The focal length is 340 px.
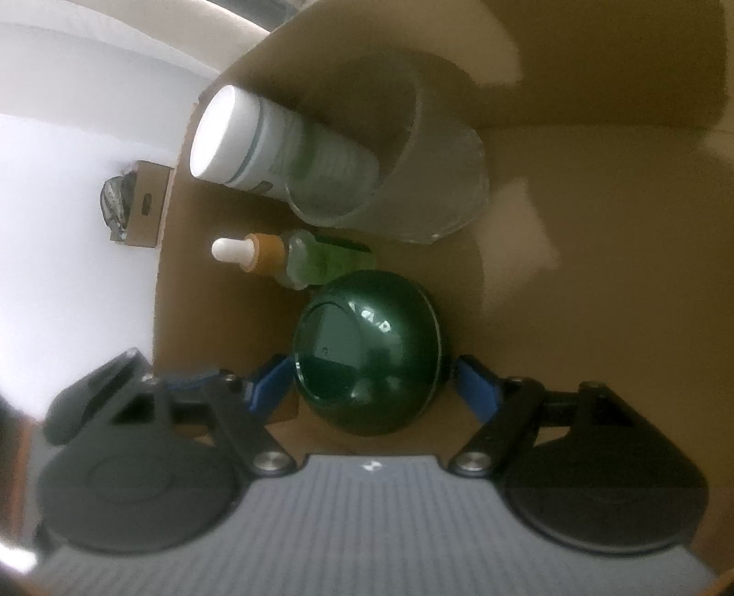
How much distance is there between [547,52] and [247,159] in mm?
146

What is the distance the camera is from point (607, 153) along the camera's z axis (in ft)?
0.431

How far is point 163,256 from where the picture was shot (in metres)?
0.170

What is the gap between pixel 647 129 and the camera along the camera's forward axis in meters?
0.116

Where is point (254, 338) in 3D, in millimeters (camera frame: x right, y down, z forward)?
(-82, 35, 221)

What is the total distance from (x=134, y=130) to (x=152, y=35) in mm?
302

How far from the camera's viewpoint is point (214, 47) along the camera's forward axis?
0.701 meters

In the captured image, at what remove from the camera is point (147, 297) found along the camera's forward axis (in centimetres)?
142.6

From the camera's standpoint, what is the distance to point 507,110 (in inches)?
5.86

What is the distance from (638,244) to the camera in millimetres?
124

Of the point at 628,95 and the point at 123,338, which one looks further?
the point at 123,338

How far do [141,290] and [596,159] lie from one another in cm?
177.9

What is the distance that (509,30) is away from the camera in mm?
94

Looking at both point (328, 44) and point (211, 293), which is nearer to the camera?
point (328, 44)

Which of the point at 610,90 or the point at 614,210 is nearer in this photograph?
the point at 610,90

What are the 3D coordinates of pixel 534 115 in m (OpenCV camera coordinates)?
(0.082, -0.089, 0.146)

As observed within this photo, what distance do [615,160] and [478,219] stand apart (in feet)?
0.272
